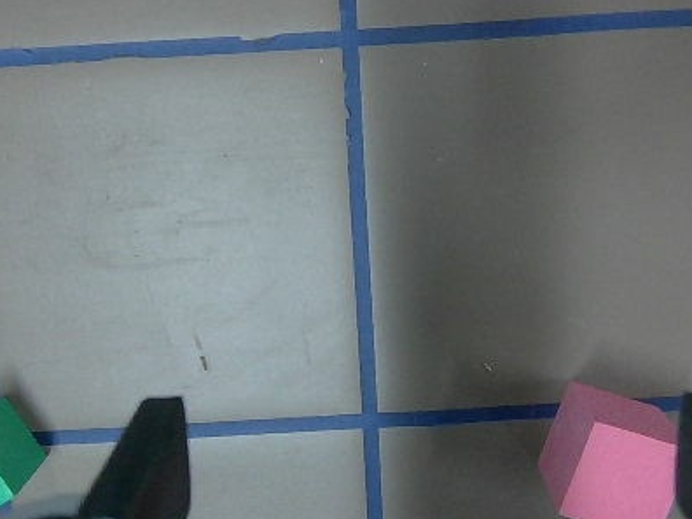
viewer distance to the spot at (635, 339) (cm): 50.1
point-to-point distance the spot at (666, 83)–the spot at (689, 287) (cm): 12.5
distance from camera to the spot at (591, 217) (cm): 48.5
